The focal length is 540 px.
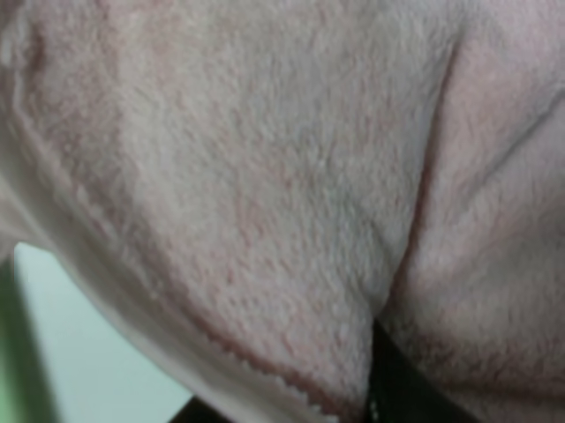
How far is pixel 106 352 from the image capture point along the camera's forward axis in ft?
0.602

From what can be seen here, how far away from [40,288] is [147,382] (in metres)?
0.048

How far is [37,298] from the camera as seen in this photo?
0.598 feet

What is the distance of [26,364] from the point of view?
0.601ft

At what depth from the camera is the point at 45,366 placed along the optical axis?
183 millimetres

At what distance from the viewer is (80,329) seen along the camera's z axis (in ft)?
0.601

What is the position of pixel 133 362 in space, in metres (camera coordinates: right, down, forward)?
(-0.050, 0.052, 0.184)

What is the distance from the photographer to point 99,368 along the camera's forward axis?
0.601 feet

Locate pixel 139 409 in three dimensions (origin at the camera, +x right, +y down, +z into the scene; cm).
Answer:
(-4.8, 6.8, 18.3)

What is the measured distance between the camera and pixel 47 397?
0.602 feet

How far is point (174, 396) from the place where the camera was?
185 millimetres

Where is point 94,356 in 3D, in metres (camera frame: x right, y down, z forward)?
(-0.063, 0.050, 0.183)

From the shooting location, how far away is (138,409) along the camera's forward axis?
18.3 centimetres
